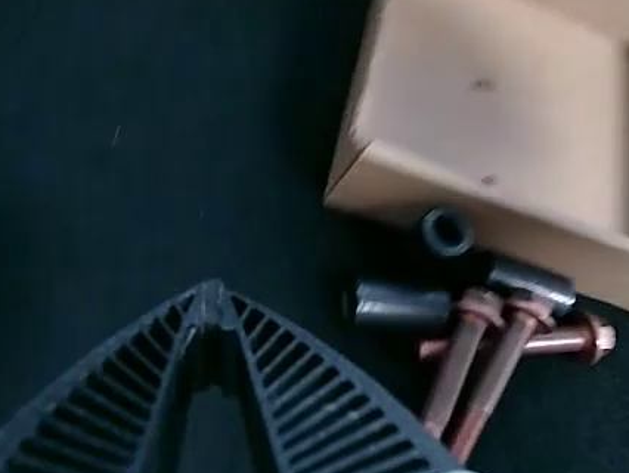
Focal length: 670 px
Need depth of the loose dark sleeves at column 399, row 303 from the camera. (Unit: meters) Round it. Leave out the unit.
0.22
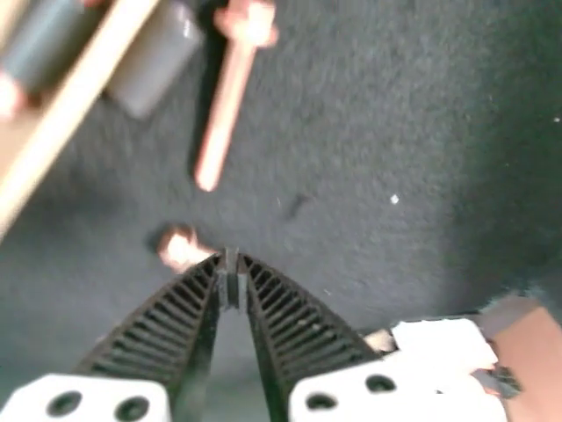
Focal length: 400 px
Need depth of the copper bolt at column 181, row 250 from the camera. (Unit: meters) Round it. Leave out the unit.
0.19
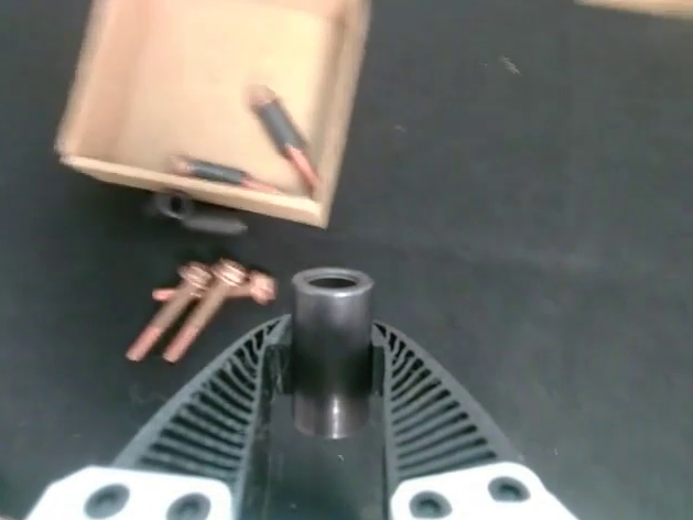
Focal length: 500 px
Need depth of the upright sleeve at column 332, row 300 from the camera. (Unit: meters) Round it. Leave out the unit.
0.11
